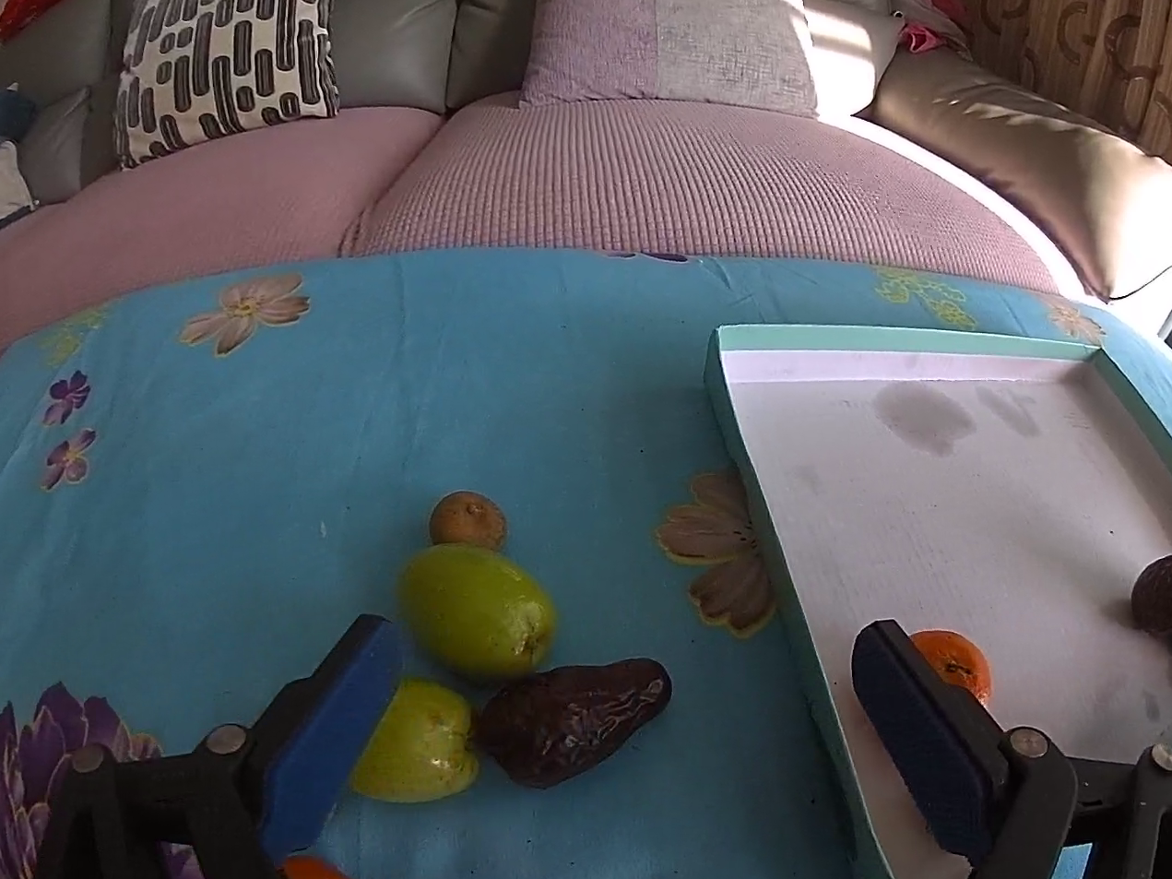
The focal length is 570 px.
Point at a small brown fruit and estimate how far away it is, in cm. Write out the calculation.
Position in the image: (466, 516)
Opposite edges: (430, 515), (505, 523)
Size in the image = √((505 - 430)² + (523 - 515)²) = 75 px
Actual size ≈ 2.6 cm
Distance from the camera = focal length · actual size / size in the image = 570 · 2.6 / 75 = 19.8 cm
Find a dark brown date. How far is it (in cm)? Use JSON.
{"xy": [548, 728], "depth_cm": 13.1}
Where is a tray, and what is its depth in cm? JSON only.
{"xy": [983, 487], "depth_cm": 22.5}
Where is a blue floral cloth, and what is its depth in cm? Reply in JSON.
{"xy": [189, 478], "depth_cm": 19.8}
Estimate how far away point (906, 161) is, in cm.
52.8
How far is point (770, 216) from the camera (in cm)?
40.6
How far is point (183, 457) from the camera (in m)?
0.204
